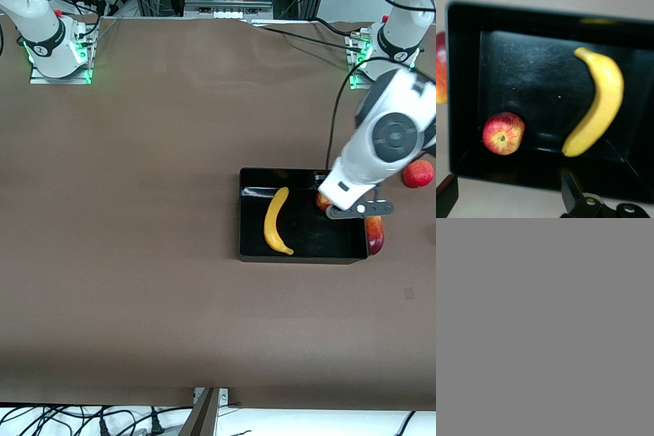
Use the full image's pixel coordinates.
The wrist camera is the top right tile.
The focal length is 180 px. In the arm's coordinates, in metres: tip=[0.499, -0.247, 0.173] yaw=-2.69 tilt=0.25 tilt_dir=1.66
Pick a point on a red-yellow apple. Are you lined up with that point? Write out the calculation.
Red-yellow apple: pixel (503, 133)
Spot straight below the gripper: (524, 114)
Gap right in the picture ≈ -0.029 m
Gap up in the picture ≈ -0.010 m
Picture right, in the arm's axes = (cos(yaw), sin(yaw)) = (cos(-2.69), sin(-2.69)) = (-0.900, -0.436)
Picture up, in the arm's axes = (-sin(yaw), cos(yaw)) = (0.436, -0.900)
Move = gap right · picture right + gap up · picture up = -0.029 · (-0.900, -0.436) + (-0.010) · (0.436, -0.900) = (0.022, 0.022) m
Goal = tip + move = (0.499, -0.247) + (0.022, 0.022) = (0.521, -0.225) m
Distance to move = √(0.022² + 0.022²) = 0.031 m
Lined up (within 0.02 m)? 0.031 ≥ 0.02, so no
